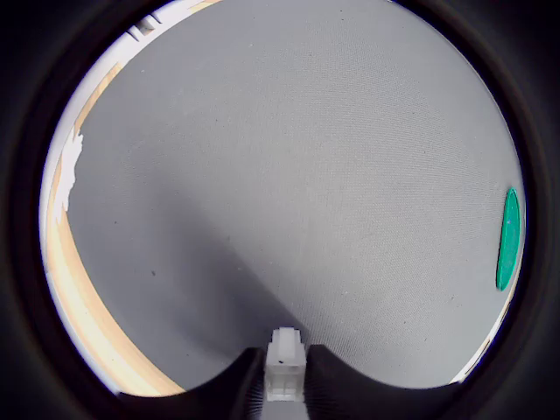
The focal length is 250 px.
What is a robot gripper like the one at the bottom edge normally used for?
It is used to grasp, hold and move objects.
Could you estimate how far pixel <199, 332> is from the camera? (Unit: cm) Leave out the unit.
8.5
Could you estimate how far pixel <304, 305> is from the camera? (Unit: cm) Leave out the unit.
8.3
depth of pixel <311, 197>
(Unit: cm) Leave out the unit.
8.1
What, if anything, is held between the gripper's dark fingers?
A small white blocky piece
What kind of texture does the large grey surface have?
Fine, woven-looking texture with tiny specks
